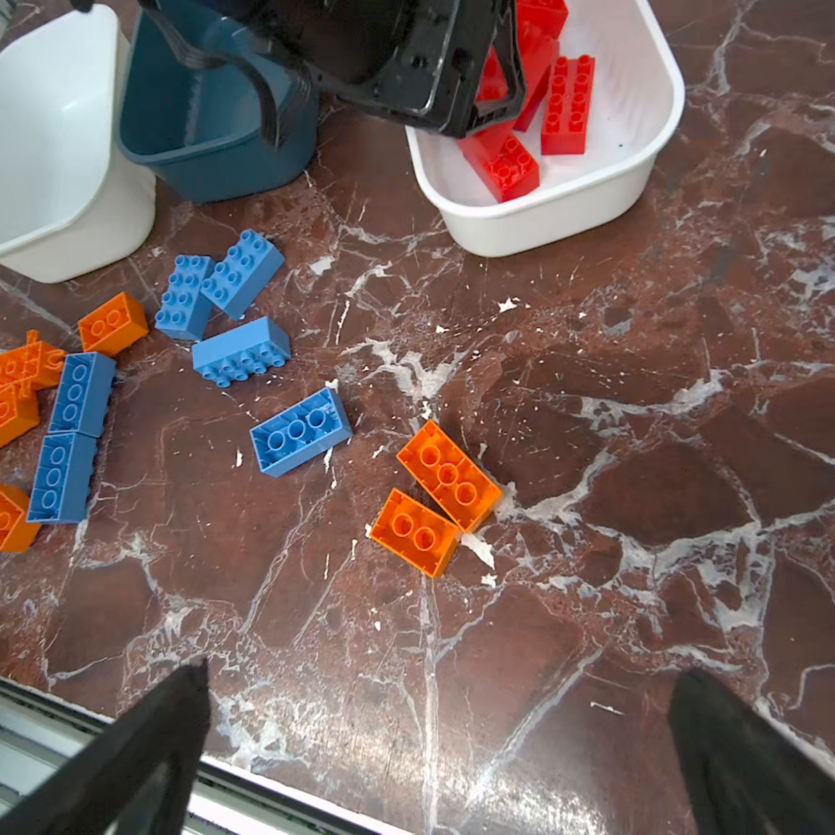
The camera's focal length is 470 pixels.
(1) If the orange brick at (466,493) and the blue brick at (307,429) got mixed up and traded places, where would the blue brick at (307,429) sit relative to the orange brick at (466,493) afterward, right or left?
Solution: right
(2) If this photo were turned upside down, would the blue brick at (307,429) show up to the left or right of the orange brick at (466,493)?
Solution: right
